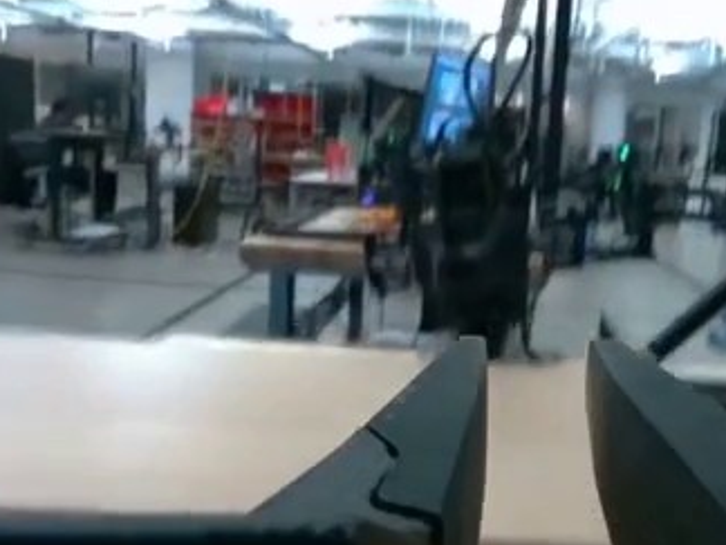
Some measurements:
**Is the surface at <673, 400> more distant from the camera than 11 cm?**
no

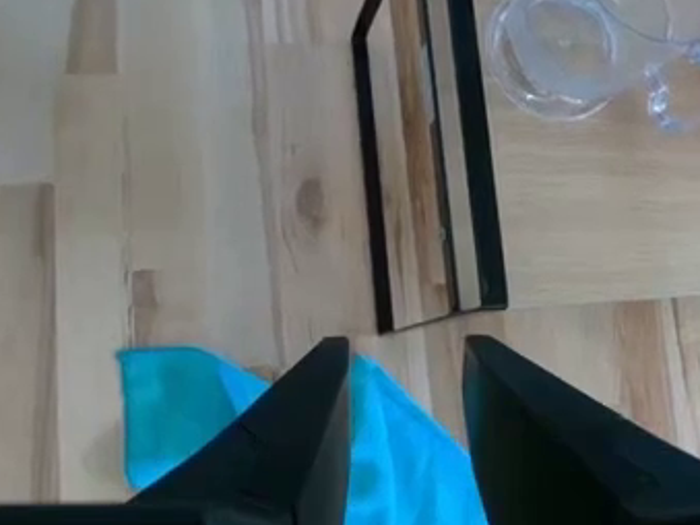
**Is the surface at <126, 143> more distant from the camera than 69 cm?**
no

